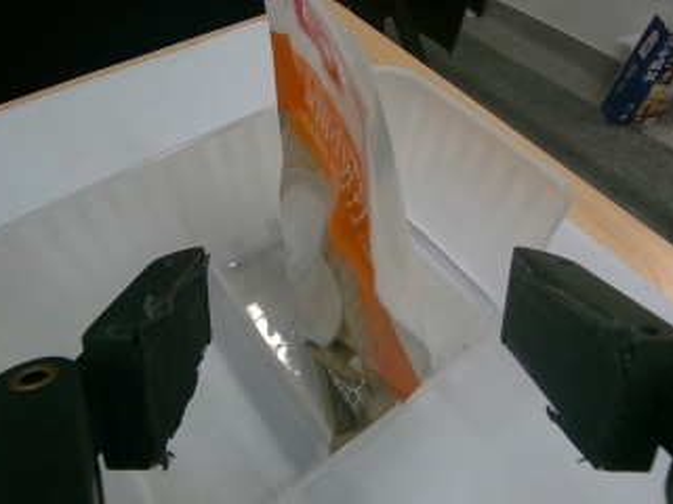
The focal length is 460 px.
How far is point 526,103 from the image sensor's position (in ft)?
4.597

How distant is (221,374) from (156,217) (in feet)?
0.292

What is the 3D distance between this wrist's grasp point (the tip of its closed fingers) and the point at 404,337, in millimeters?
22

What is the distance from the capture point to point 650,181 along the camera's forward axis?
124.6cm

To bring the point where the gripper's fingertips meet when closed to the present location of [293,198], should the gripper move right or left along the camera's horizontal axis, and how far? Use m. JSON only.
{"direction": "left", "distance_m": 0.026}

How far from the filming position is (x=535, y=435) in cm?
23.2

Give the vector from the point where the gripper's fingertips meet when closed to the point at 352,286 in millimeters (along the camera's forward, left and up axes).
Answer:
(56, -1, -6)

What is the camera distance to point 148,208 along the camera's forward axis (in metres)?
0.216

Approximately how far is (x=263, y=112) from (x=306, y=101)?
0.043m

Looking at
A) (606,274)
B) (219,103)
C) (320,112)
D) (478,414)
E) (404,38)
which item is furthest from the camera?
(404,38)

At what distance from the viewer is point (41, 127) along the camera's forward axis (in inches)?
13.67

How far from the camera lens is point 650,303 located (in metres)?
0.279

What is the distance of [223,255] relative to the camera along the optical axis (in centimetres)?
26.9

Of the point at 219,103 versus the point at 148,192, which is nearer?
the point at 148,192

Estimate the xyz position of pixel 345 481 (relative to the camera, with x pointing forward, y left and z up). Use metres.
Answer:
(0.216, -0.004, -0.109)

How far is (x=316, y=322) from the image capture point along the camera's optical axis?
203 millimetres

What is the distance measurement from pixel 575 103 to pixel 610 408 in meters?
1.575

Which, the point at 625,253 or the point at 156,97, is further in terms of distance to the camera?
the point at 156,97

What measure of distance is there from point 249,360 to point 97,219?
0.344 feet

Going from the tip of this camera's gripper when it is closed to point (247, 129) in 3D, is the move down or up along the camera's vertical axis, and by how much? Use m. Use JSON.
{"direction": "up", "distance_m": 0.067}

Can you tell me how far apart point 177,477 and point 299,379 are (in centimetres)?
7.4

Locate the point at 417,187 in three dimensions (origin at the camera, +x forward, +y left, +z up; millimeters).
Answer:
(288, -50, 40)

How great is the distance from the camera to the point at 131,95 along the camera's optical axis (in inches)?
14.75

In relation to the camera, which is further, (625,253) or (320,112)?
(625,253)

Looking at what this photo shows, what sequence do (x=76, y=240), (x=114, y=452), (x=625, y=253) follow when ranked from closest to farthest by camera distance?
1. (x=114, y=452)
2. (x=76, y=240)
3. (x=625, y=253)

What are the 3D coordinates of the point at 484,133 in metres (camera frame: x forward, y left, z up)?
(0.230, -0.073, 0.059)

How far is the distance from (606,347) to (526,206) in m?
0.171
